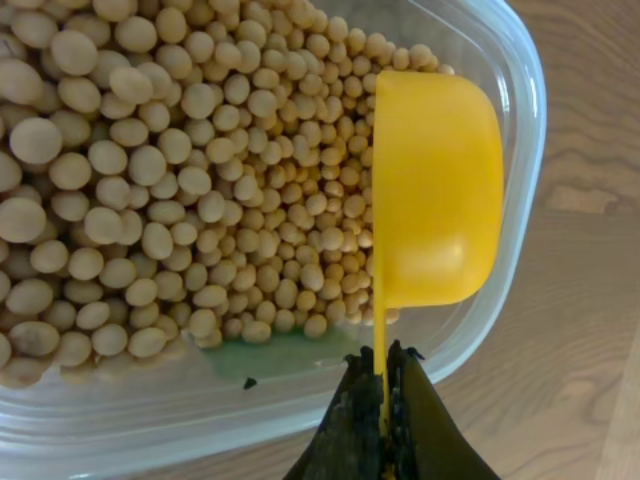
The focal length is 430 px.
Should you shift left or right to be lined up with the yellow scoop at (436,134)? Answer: right
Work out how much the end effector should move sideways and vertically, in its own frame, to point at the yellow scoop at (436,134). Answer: 0.014 m to the right; 0.053 m up
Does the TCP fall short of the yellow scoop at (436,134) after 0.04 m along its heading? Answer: nope
